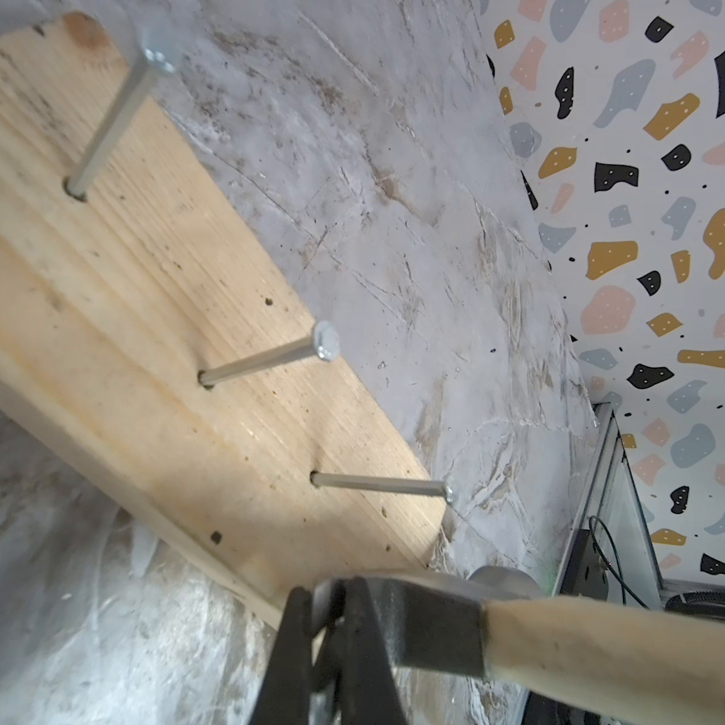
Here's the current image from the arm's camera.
1. Where is the wooden board at column 112, row 315 vertically relative to where my hand is pointing, in the wrist camera image in centimetres?
5.7 up
2. Which direction, left or right, aligns the end effector with the wooden board at column 112, row 315?
left
3. distance camera the wooden board at column 112, row 315
In centimetres, please. Leave out the unit.
9.6
